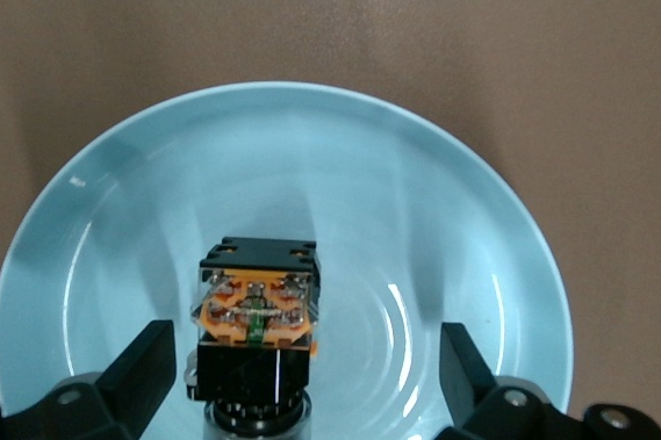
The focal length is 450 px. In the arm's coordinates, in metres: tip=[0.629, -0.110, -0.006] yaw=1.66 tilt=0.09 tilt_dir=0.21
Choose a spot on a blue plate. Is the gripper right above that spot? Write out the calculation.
Blue plate: at (429, 242)
Going straight down, the gripper lands at: (307, 346)
Offset right in the picture: about 0.042 m
Offset up in the picture: about 0.040 m
Picture right, in the arm's axes = (cos(yaw), sin(yaw)) = (cos(1.66), sin(1.66)) = (-0.089, 0.996)
Picture up, in the arm's axes = (-sin(yaw), cos(yaw)) = (-0.996, -0.089)
Move = offset right * picture right + offset up * picture up = 0.042 * (-0.089, 0.996) + 0.040 * (-0.996, -0.089) = (-0.044, 0.038) m
Goal = tip + move = (0.629, -0.110) + (-0.044, 0.038) = (0.585, -0.072) m
Length of the move = sqrt((-0.044)^2 + 0.038^2) = 0.058 m
Lined up (within 0.02 m)? 0.058 >= 0.02, so no
